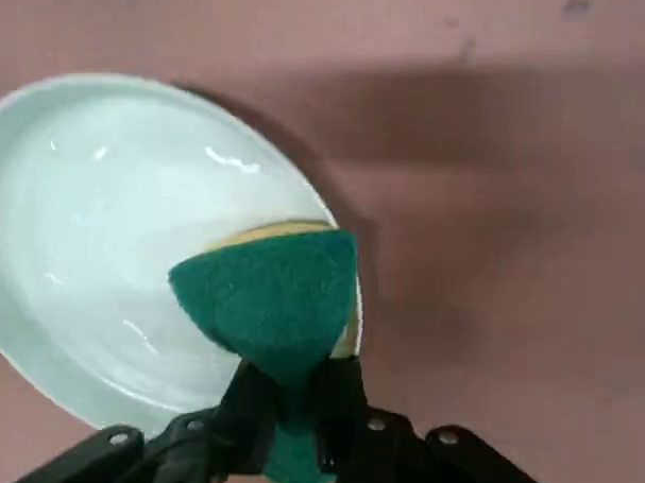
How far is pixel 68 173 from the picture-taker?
0.178 m

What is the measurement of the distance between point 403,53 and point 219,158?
0.253 ft

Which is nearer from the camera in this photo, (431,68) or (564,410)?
(431,68)

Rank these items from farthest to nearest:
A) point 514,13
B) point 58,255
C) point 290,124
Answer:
point 58,255 → point 290,124 → point 514,13

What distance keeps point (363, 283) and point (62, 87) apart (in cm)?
13.6

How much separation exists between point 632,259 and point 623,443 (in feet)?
0.303

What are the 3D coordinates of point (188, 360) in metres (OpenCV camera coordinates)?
(-0.067, 0.060, 0.206)

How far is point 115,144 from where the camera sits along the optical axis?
0.168 metres

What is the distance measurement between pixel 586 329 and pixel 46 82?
0.738ft

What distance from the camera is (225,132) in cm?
15.1

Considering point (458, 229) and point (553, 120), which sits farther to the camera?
point (458, 229)

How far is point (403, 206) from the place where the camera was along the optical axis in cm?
15.8

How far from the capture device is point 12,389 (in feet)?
0.819

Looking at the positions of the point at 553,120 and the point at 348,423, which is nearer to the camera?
the point at 348,423

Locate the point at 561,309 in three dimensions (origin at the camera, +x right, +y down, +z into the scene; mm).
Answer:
(95, 27, 161)

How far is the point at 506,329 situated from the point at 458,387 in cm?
3.7

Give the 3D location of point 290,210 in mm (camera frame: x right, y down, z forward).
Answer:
(-12, -12, 162)

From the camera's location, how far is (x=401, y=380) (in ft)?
0.623

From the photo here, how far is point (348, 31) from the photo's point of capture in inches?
5.43

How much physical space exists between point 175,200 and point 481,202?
0.123 m

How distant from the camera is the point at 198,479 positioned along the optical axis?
0.079 meters

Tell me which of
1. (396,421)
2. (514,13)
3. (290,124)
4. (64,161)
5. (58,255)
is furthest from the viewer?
(58,255)

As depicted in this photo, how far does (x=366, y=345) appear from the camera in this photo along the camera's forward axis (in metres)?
0.186
